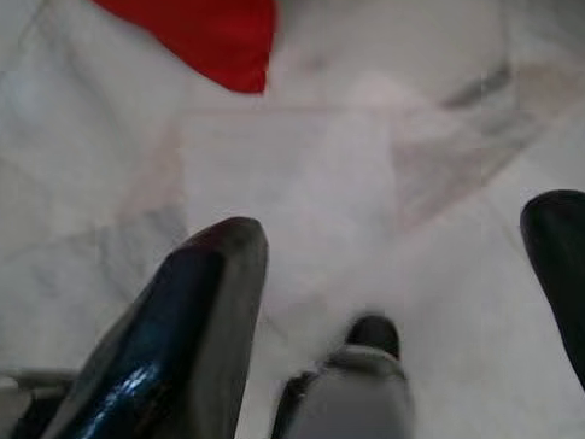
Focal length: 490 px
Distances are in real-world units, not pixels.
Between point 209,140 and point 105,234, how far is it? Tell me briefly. Somewhere around 200 millimeters.
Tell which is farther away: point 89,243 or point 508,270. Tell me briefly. Point 89,243 is the farther one.
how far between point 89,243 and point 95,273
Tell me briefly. The distance is about 44 millimeters.
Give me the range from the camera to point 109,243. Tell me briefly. It's about 712 millimeters away.
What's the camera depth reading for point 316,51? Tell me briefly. Looks like 666 millimeters.
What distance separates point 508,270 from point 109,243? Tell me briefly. Straight line: 544 millimeters.
